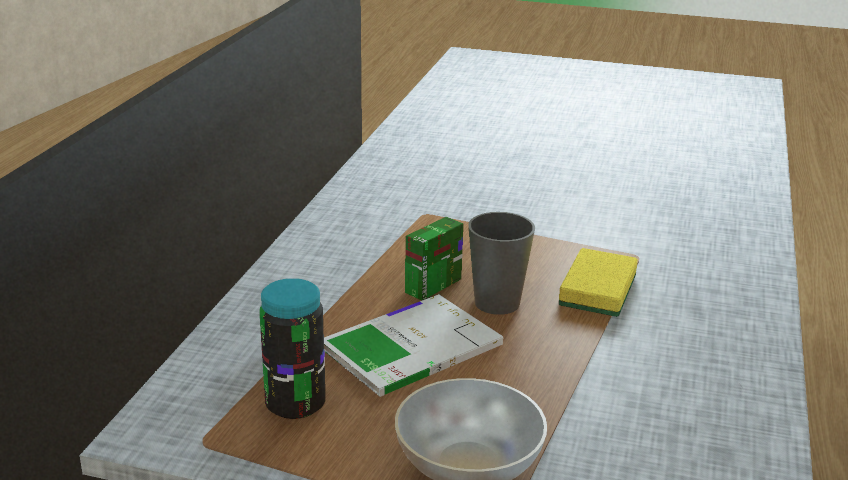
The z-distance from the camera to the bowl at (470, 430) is 103 cm.
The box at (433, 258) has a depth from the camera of 126 cm.
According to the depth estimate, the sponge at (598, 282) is 127 cm from the camera.
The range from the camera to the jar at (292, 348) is 101 cm.
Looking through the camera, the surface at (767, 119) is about 187 cm away.
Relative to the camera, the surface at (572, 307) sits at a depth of 126 cm.
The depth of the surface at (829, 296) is 279 cm.
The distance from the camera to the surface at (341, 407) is 108 cm.
